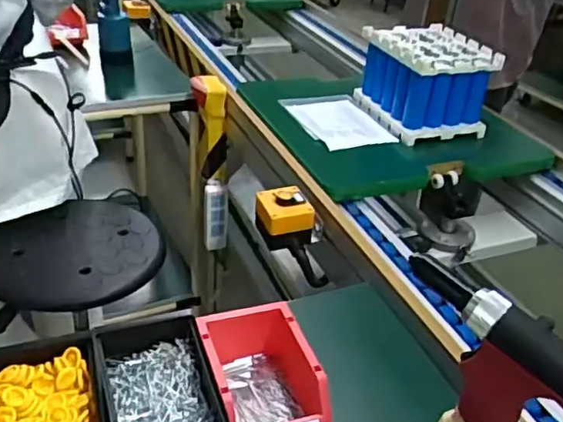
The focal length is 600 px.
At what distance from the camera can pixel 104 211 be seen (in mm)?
1152

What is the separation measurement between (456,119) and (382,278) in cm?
44.3

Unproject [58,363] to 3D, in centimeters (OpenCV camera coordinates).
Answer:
(-21.9, 15.0, 59.0)

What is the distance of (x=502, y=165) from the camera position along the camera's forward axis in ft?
3.799

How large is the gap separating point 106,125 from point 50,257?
153.8cm

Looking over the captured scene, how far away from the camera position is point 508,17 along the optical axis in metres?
1.635

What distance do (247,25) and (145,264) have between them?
122.1cm

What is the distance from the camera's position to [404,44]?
1.130m

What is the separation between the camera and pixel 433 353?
726 millimetres

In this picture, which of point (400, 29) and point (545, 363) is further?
point (400, 29)

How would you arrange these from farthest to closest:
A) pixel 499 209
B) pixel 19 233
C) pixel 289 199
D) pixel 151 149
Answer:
1. pixel 151 149
2. pixel 499 209
3. pixel 19 233
4. pixel 289 199

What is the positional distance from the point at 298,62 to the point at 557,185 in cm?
107.1

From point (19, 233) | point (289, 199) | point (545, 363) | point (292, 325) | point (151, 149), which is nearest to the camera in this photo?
point (545, 363)

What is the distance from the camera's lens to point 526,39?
1653 mm

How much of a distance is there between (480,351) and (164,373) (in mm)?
324

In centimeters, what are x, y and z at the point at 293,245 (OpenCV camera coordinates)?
(1.8, 5.2, 91.3)

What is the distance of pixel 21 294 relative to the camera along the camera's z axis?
970mm

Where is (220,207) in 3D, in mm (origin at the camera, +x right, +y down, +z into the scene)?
(-144, -8, 1423)

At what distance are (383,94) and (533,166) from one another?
1.019 feet

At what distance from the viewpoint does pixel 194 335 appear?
62.8 cm

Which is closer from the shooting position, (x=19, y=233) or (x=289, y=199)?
(x=289, y=199)

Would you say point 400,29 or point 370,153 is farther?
point 400,29

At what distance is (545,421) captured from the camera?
2.076 ft
